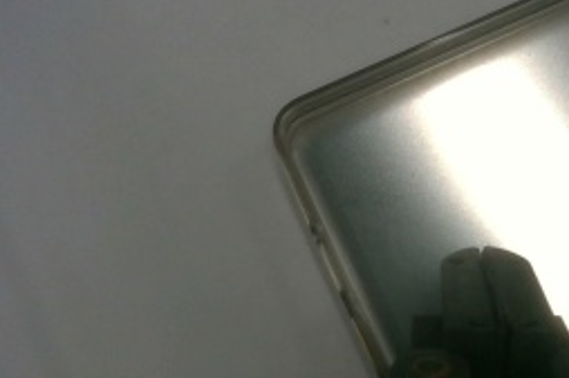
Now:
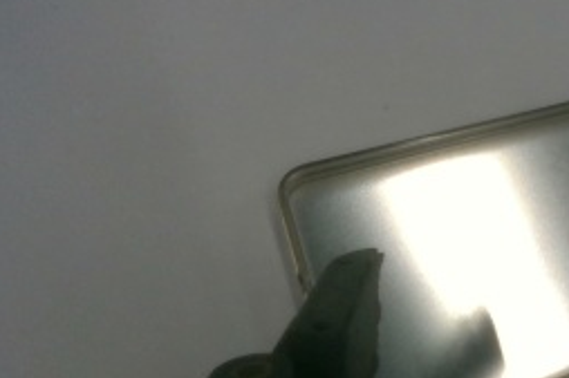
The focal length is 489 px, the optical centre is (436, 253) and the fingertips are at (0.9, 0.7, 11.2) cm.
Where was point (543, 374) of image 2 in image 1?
out of view
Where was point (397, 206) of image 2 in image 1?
[422, 129]
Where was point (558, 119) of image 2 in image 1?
out of view
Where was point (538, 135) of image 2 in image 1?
out of view
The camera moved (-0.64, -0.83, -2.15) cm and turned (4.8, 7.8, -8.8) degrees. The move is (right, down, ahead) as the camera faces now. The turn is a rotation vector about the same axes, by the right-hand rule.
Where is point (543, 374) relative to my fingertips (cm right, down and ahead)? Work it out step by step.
Same point in image 1: out of view, so can't triangulate
Depth ~ 13.9 cm
Right of the camera = (x - centre x) * depth / focal length = (543 - 436) * 13.9 / 489 = 3.0 cm
Down from the camera = (y - centre y) * depth / focal length = (374 - 253) * 13.9 / 489 = 3.4 cm
Offset = (right, down, depth) - fingertips = (3.0, 3.4, 13.9) - (0.9, 0.7, 11.2) = (2.1, 2.7, 2.7) cm
Between the fingers? no
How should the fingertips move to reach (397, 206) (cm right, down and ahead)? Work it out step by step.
Same point in image 1: (422, 129)
Lens distortion: small
Corrected for the turn = (422, 129) rotated by (-4.8, -7.8, 8.8) degrees = (372, 165)
Parallax in y = 165 - 206 = -41 px
Pixels from centre = 165 - 253 = -88 px
Depth = (focal length * move down - pixels from centre * move ahead) / parallax = (489 * (-0.83) - (-88) * (-2.15)) / (-41) = (-405.87 - 189.2) / (-41) = -595.07 / (-41) = 14.5 cm
Right of the camera = (x - centre x) * depth / focal length = (397 - 436) * 14.5 / 489 = -1.2 cm
Down from the camera = (y - centre y) * depth / focal length = (206 - 253) * 14.5 / 489 = -1.4 cm
Offset = (right, down, depth) - fingertips = (-1.2, -1.4, 14.5) - (0.9, 0.7, 11.2) = (-2.1, -2.1, 3.3) cm
Between the fingers? no
